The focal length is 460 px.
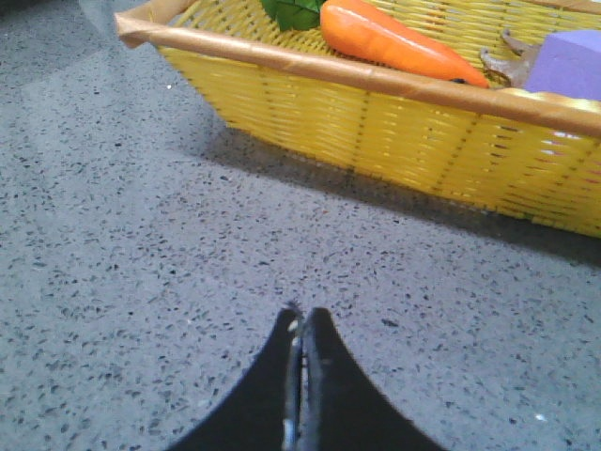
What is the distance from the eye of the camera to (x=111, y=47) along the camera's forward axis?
0.342 meters

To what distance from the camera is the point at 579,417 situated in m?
0.157

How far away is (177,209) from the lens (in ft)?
0.692

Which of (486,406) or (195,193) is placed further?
(195,193)

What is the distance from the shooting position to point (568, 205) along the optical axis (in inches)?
8.51

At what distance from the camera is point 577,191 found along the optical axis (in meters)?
0.205

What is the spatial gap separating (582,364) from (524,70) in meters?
0.243

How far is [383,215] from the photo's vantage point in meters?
0.229

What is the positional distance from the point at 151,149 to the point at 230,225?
7.2 centimetres

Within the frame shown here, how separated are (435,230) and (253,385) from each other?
0.543ft

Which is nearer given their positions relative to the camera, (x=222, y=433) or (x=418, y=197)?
(x=222, y=433)

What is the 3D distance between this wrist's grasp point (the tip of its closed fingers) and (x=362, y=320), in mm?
63

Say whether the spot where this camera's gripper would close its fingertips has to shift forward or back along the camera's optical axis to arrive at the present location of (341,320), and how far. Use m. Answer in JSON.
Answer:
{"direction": "forward", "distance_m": 0.058}

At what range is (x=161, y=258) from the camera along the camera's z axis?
0.611 ft

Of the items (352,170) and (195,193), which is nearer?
(195,193)

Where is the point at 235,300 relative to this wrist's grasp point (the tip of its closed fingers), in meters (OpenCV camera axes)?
(-0.027, 0.000, 0.058)

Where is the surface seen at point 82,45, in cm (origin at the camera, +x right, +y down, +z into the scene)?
(-16.1, -12.3, 33.5)

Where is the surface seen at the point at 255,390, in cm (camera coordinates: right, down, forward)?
(-0.8, 2.9, 7.8)

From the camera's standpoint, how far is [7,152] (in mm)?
223

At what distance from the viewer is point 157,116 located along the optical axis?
0.891 feet

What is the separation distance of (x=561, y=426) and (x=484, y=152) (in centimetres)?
10.8

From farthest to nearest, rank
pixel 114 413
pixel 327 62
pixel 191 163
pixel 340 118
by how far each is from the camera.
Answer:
1. pixel 191 163
2. pixel 340 118
3. pixel 327 62
4. pixel 114 413

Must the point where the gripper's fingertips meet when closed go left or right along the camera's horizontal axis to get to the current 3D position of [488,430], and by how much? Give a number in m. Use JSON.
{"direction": "right", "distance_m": 0.058}

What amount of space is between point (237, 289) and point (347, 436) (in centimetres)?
11.9

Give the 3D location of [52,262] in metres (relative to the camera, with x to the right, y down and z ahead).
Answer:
(-0.095, 0.018, 0.175)

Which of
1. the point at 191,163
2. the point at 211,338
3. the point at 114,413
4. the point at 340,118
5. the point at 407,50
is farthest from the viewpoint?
the point at 407,50

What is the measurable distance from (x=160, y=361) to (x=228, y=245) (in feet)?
0.196
